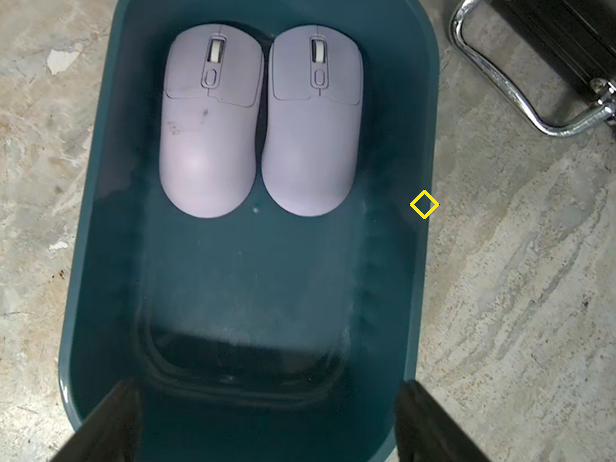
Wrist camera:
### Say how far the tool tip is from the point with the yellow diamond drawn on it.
13.4 centimeters.

